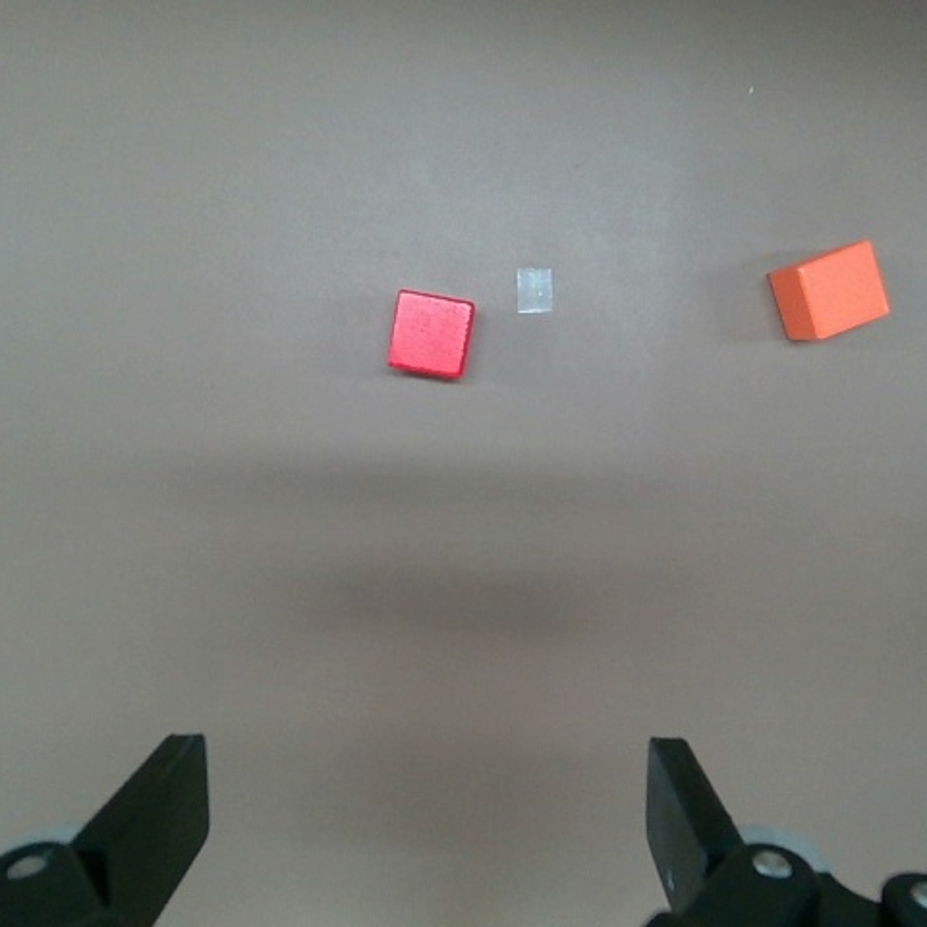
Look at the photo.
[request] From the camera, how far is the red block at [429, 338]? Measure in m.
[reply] 0.480
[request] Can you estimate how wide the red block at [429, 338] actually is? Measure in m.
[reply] 0.048
